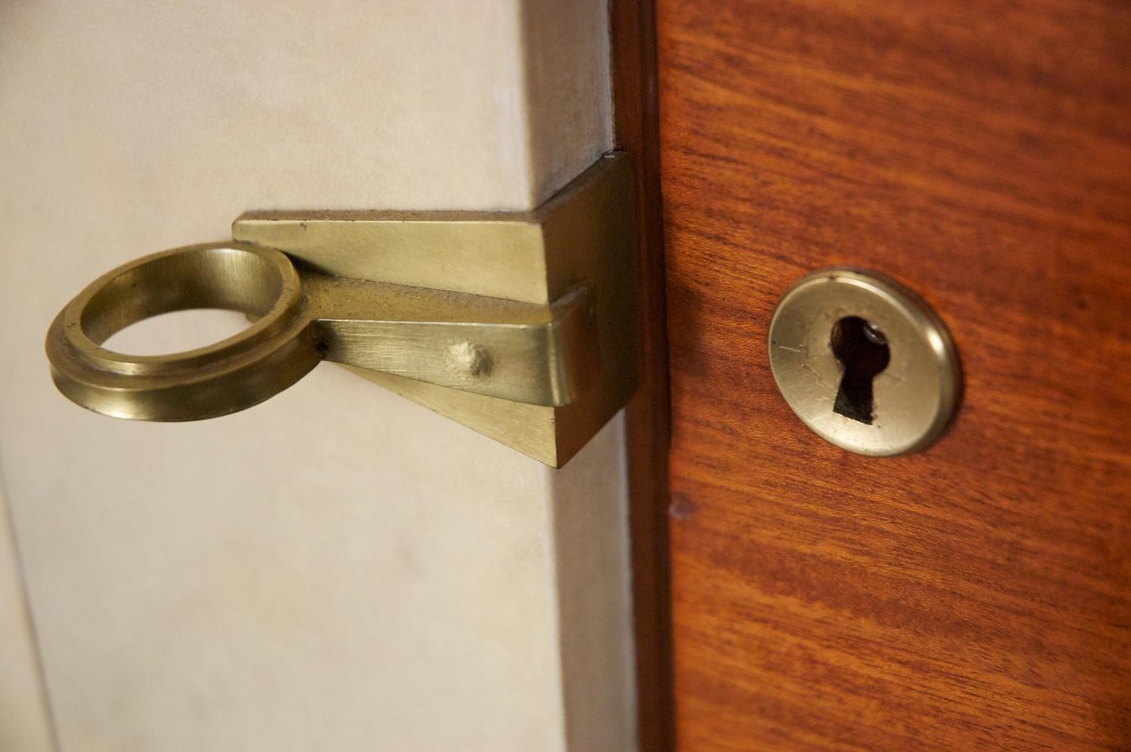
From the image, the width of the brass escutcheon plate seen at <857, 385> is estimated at 0.032 m.
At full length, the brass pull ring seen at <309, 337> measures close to 0.083 m.
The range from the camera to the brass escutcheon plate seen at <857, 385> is 0.257 m.
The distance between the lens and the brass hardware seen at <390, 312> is 0.259 m.
